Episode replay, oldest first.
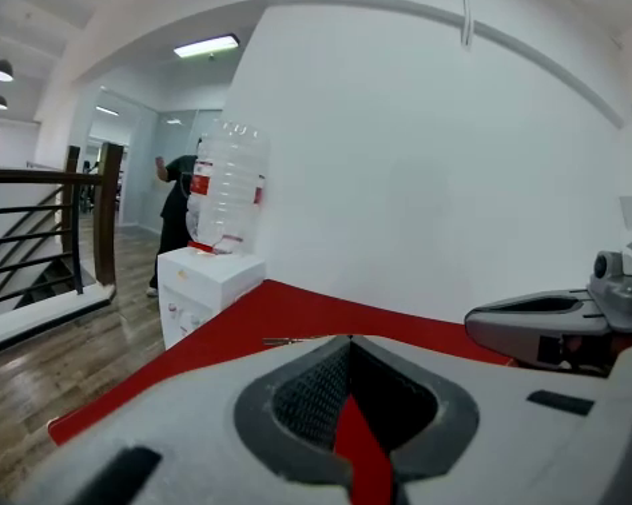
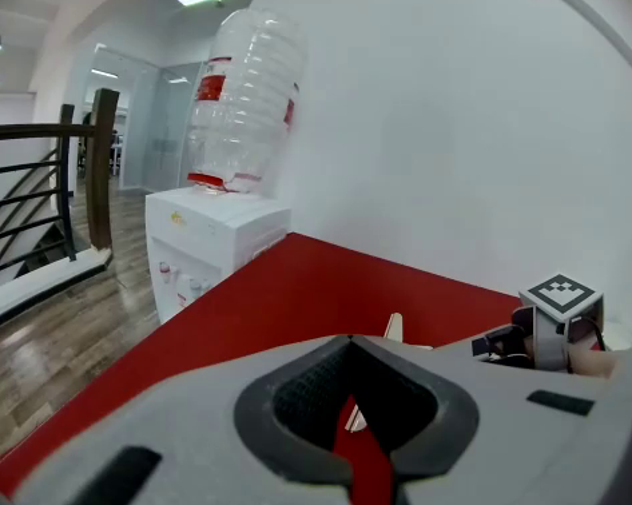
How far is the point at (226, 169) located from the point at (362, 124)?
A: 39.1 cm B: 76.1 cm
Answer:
A
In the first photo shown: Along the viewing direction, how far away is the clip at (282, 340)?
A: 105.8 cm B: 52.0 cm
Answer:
B
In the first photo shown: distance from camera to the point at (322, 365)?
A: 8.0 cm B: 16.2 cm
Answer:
A
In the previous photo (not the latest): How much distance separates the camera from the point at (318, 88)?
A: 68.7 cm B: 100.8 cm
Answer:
A
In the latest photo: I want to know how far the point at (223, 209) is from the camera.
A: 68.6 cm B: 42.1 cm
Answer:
B
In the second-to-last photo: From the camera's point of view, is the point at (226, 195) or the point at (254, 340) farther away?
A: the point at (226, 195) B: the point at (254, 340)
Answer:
A
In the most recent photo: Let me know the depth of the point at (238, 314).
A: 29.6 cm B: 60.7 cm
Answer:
A
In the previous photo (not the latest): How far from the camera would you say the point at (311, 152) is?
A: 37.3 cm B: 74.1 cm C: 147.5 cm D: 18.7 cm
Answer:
B
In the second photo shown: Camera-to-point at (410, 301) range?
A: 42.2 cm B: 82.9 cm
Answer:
A
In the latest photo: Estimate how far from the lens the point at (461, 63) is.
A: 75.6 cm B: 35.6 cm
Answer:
B
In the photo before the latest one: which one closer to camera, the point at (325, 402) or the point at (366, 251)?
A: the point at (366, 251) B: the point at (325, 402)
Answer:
B
